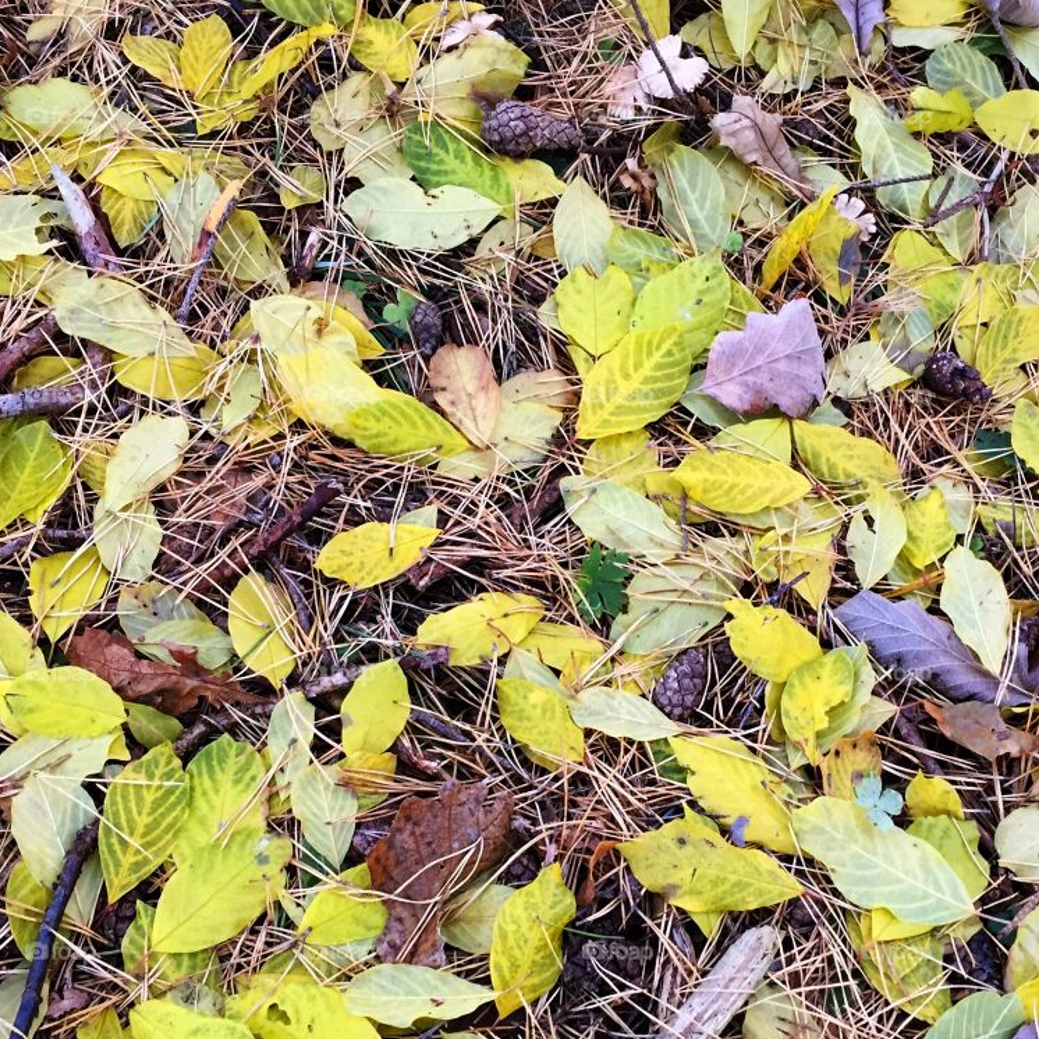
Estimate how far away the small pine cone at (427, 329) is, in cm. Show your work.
Endpoints: (423, 300), (431, 356)
True span ≈ 2.8 cm
Span in the image = √((431 - 423)² + (356 - 300)²) = 57 px
Focal length ≈ 1720 px
Depth = focal length · true span / span in the image = 1720 · 2.8 / 57 = 84.5 cm
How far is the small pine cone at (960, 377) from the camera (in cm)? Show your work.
Endpoints: (927, 359), (985, 403)
True span ≈ 3.6 cm
Span in the image = √((985 - 927)² + (403 - 359)²) = 73 px
Depth = focal length · true span / span in the image = 1720 · 3.6 / 73 = 84.8 cm
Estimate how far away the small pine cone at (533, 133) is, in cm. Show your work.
Endpoints: (481, 134), (583, 134)
True span ≈ 5.2 cm
Span in the image = 583 - 481 = 102 px
Depth = focal length · true span / span in the image = 1720 · 5.2 / 102 = 87.7 cm
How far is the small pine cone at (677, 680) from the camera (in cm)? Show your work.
Endpoints: (706, 649), (664, 713)
True span ≈ 3.5 cm
Span in the image = √((706 - 664)² + (713 - 649)²) = 77 px
Depth = focal length · true span / span in the image = 1720 · 3.5 / 77 = 78.2 cm
